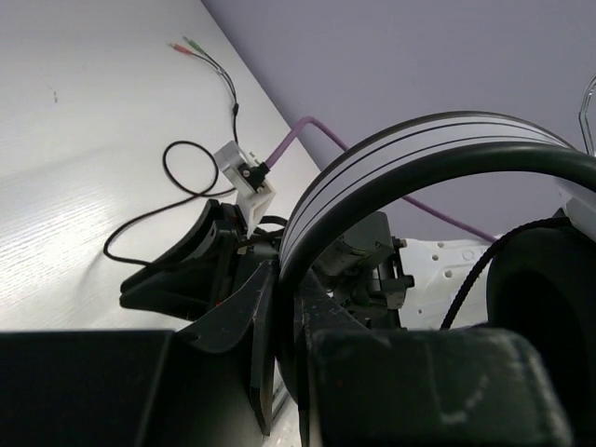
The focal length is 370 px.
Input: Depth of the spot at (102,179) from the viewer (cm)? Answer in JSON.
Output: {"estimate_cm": 48.9}
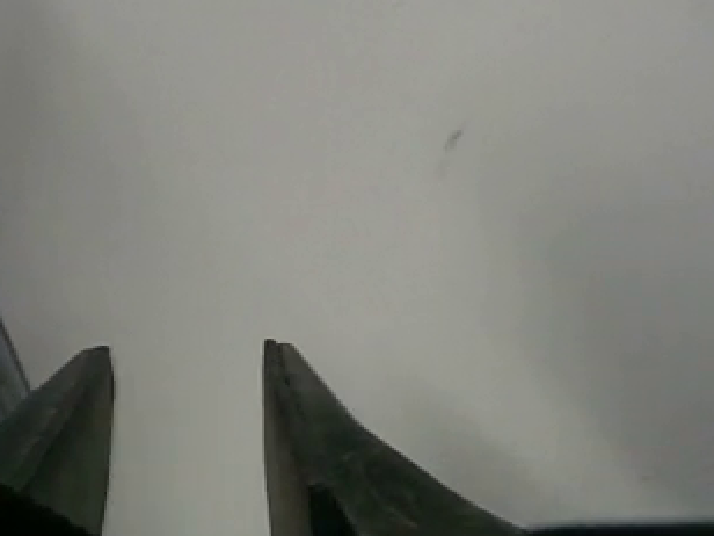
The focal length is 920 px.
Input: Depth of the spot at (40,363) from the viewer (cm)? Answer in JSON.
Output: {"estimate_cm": 36.9}
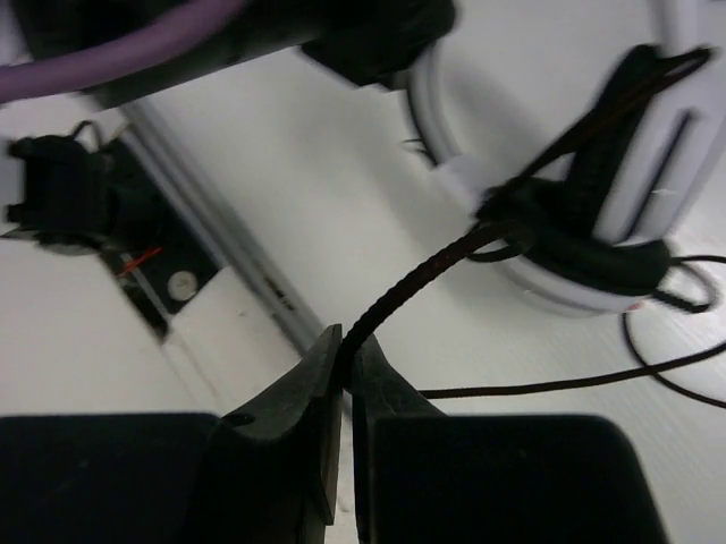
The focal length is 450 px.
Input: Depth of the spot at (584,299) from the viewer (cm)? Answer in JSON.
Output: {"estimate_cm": 23.8}
